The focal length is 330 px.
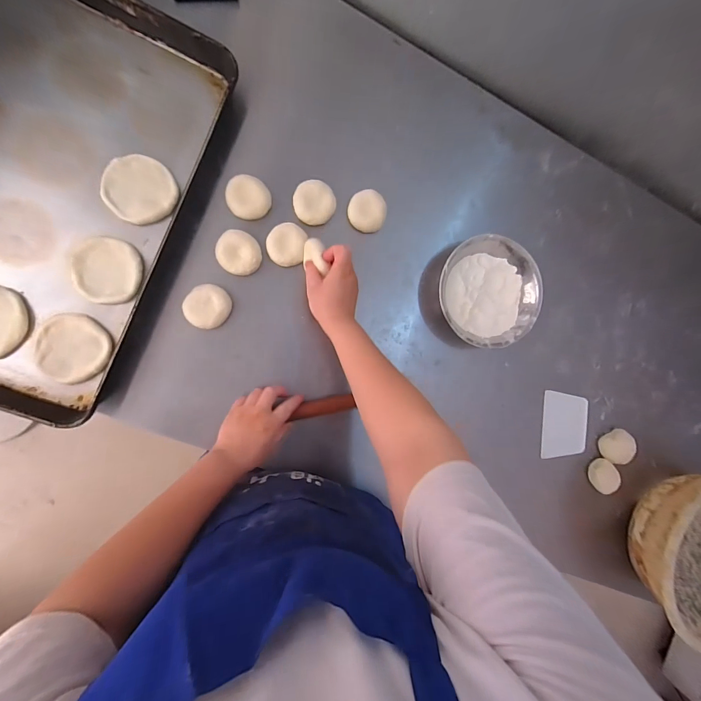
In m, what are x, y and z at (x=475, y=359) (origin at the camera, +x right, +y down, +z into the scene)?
(0.233, 0.017, 0.621)

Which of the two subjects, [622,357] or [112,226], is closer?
[112,226]

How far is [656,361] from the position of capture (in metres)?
0.672

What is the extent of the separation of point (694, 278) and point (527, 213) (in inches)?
16.44

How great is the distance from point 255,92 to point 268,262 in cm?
42.3

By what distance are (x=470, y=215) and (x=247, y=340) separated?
499 mm

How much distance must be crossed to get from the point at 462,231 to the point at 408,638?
2.179ft

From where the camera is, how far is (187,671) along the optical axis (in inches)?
7.19

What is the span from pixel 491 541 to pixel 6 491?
158.9 centimetres

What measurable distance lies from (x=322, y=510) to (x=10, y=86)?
75.1 cm

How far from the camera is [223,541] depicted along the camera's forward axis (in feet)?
1.186

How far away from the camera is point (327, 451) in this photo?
60.1cm

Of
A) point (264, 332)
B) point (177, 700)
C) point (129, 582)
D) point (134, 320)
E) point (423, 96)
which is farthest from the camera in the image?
point (423, 96)

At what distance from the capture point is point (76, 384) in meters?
0.499

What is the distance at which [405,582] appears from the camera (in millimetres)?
272

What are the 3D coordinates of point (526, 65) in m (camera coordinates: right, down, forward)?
(0.306, -0.496, 0.580)

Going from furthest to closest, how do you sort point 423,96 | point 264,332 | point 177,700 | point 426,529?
point 423,96 → point 264,332 → point 426,529 → point 177,700

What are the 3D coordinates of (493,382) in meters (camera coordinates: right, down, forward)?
(0.273, 0.061, 0.637)

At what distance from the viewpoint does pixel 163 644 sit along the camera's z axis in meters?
0.203

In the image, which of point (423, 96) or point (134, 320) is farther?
point (423, 96)

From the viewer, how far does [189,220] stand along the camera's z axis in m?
0.522

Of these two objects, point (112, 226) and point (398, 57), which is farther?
point (398, 57)

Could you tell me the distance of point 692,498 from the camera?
572 mm
